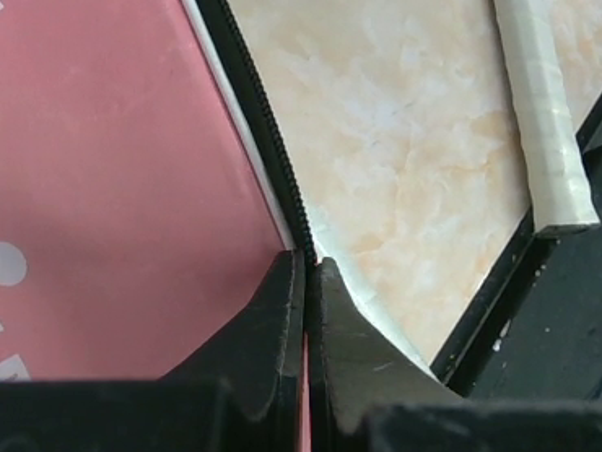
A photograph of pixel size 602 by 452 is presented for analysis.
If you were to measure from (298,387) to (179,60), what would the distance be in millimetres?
92

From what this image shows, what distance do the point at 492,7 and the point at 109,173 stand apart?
25.8 centimetres

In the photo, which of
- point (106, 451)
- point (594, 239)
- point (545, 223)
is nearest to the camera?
point (106, 451)

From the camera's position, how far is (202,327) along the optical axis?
153 millimetres

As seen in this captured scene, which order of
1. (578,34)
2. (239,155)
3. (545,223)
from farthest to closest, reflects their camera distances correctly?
(578,34) → (545,223) → (239,155)

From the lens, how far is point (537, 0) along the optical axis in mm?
319

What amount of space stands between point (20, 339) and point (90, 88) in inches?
2.59

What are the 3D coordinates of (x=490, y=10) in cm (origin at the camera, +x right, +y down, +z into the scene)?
(10.2, -11.6, 33.5)

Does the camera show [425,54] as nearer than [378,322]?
No

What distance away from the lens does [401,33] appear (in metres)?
0.303

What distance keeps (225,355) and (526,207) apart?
0.264m

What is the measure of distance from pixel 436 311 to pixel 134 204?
17.0cm

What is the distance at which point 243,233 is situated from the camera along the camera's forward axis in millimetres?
148

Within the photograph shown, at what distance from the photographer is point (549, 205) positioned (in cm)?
30.3

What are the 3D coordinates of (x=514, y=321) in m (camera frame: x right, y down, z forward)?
(0.101, 0.045, 0.301)

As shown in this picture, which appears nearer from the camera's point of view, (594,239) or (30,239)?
(30,239)

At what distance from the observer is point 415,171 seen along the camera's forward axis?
292 millimetres

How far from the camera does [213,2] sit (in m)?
0.141

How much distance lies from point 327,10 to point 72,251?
0.178 m

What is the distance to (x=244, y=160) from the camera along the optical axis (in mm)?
146

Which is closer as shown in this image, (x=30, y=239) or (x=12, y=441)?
(x=12, y=441)

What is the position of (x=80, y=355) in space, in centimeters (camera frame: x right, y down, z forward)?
(-5.5, 3.2, 16.0)

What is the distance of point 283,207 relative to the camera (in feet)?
0.476
